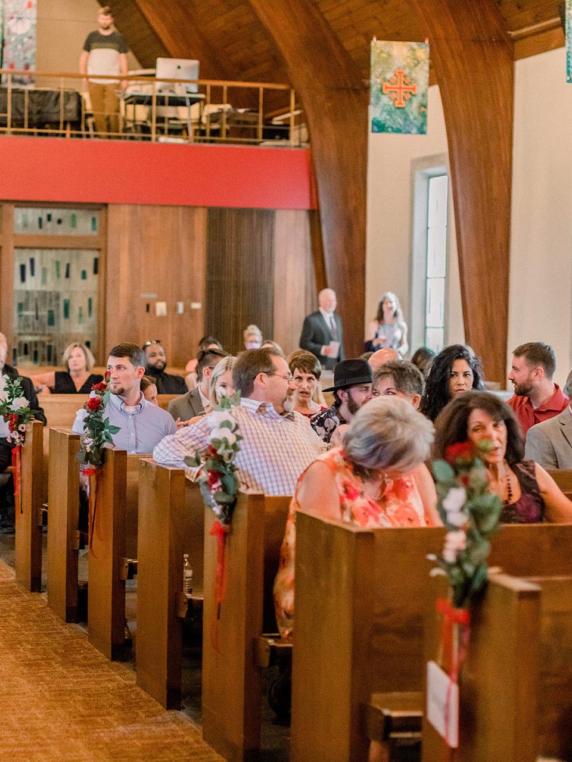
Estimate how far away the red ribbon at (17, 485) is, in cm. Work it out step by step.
Endpoints: (17, 445), (17, 515)
True size ≈ 36.6 cm
Size in the image = 515 − 445 = 70 px
Focal length ≈ 1310 px
Distance from the camera = focal length × true size ÷ size in the image = 1310 × 36.6 ÷ 70 = 684.9 cm
